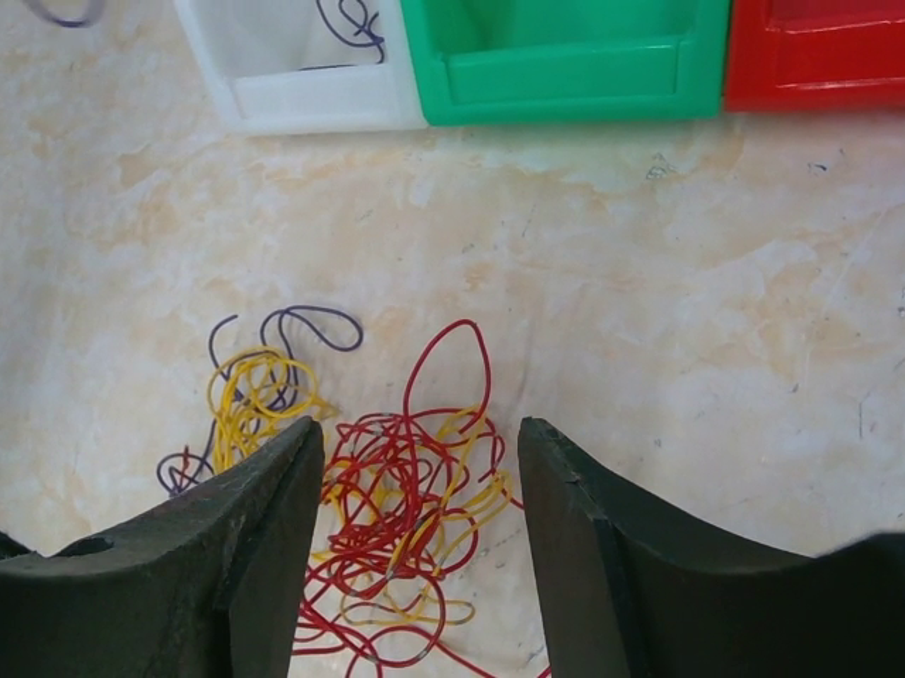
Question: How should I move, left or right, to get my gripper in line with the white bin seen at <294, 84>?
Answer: left

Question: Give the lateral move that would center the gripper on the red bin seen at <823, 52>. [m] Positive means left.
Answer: -0.129

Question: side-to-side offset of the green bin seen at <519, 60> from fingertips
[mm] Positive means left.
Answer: -36

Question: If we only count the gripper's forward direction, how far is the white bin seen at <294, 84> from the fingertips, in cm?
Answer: 20.1

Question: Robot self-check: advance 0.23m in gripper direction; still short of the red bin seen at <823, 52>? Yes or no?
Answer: no

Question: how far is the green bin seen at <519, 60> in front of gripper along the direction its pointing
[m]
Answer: 0.159

